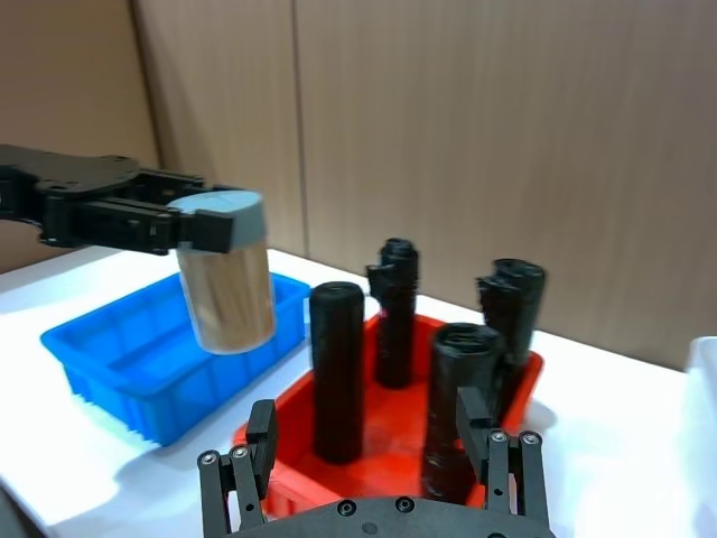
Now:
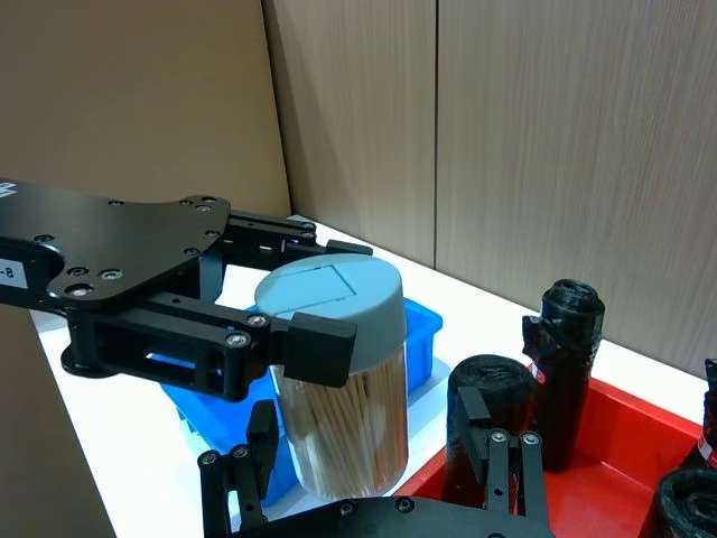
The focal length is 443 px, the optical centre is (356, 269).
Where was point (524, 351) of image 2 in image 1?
[370, 293]
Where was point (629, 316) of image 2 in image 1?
[455, 279]
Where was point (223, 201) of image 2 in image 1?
[133, 159]
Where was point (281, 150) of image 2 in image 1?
[157, 157]
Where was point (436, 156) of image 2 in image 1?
[302, 159]
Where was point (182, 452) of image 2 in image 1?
[76, 419]
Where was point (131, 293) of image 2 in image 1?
[88, 192]
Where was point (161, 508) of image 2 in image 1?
[60, 465]
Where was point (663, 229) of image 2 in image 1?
[470, 209]
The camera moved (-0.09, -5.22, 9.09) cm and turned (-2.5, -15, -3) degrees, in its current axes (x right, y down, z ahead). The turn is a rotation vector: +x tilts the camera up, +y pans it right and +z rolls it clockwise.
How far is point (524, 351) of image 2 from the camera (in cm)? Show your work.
In image 1: (370, 293)
Lens distortion: small
Corrected for the turn = (370, 293) rotated by (2.5, 15, 3) degrees = (489, 278)
Disparity in y = 278 - 351 = -73 px
Pixels from centre = 278 - 269 = 9 px
Depth = (focal length * move down - pixels from centre * move ahead) / disparity = (443 * (-5.22) - 9 * 9.09) / (-73) = (-2312.46 - 81.81) / (-73) = -2394.27 / (-73) = 32.8 cm
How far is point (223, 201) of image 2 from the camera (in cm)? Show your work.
In image 1: (133, 159)
Lens distortion: small
Corrected for the turn = (133, 159) rotated by (2.5, 15, 3) degrees = (268, 141)
Disparity in y = 141 - 201 = -60 px
Pixels from centre = 141 - 269 = -128 px
Depth = (focal length * move down - pixels from centre * move ahead) / disparity = (443 * (-5.22) - (-128) * 9.09) / (-60) = (-2312.46 - (-1163.52)) / (-60) = -1148.94 / (-60) = 19.1 cm
